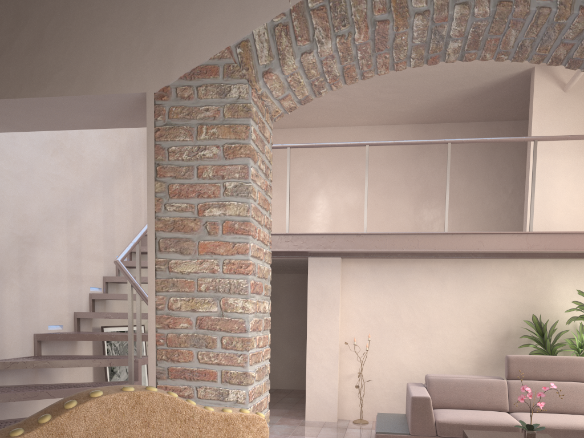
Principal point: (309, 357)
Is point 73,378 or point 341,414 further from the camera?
point 341,414

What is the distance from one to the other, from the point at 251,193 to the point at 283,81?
50 centimetres

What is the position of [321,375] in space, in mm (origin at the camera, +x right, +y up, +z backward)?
(147, -228, -6408)

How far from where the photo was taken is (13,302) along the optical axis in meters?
4.05

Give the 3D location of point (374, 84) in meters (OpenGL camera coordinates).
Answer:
(0.83, 3.47, -6.56)

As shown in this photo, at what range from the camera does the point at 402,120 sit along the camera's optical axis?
7774 millimetres

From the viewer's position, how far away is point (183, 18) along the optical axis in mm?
2093

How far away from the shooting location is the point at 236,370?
218 centimetres

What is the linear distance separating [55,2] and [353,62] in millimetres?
1276

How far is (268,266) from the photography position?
2497 millimetres

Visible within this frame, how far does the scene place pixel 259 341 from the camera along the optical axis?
2.33 metres

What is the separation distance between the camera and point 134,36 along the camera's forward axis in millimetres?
2129

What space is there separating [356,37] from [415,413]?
3411mm

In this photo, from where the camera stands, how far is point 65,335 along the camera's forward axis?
433cm

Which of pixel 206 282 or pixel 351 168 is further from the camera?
pixel 351 168

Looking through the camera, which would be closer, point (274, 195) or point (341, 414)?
point (341, 414)

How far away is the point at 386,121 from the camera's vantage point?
7.83 metres

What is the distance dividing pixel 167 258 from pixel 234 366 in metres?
0.54

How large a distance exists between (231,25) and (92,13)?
1.98 ft

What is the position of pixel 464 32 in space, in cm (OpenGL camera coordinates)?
(62, 131, -208)

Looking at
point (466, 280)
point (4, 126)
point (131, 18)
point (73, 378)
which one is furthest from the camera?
point (466, 280)

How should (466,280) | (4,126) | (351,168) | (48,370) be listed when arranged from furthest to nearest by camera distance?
(351,168) > (466,280) > (48,370) > (4,126)

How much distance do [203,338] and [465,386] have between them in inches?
148
